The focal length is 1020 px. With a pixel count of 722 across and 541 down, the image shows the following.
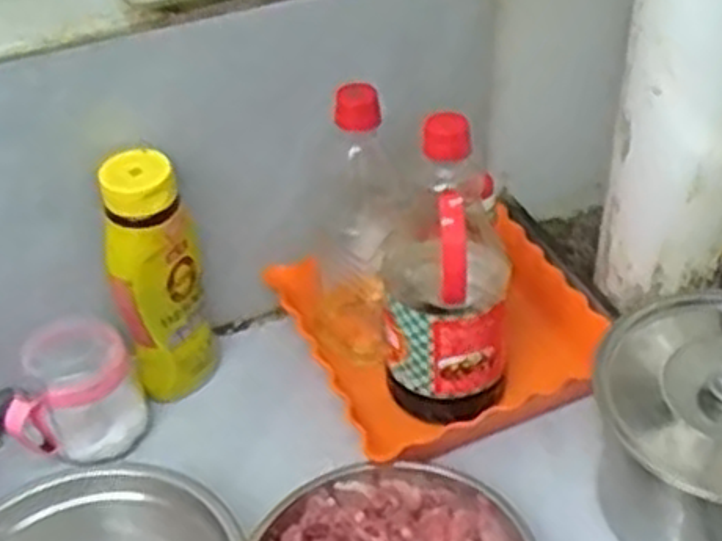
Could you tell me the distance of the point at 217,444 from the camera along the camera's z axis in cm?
88.1

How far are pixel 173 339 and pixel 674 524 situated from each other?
429 millimetres

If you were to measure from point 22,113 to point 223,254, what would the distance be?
228 mm

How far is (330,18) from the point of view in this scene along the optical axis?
82.3 centimetres

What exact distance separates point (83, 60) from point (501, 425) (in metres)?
0.428

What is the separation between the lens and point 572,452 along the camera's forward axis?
0.850m

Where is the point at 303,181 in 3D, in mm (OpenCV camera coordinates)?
(-49, -79, 915)

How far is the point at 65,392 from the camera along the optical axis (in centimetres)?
79.9

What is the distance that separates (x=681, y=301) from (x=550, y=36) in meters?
0.277

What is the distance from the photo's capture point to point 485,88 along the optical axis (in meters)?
0.931

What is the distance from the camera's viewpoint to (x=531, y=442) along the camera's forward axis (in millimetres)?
868

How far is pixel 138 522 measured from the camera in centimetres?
77.3

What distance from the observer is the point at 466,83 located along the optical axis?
3.015 feet

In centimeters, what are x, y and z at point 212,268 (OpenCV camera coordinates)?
(-13.2, -0.1, 94.1)

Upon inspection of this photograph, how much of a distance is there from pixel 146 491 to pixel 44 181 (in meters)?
0.254

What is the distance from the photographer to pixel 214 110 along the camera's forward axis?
2.768 feet

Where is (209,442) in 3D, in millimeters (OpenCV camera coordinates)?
(-127, 147, 882)

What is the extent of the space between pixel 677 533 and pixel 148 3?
0.547 meters
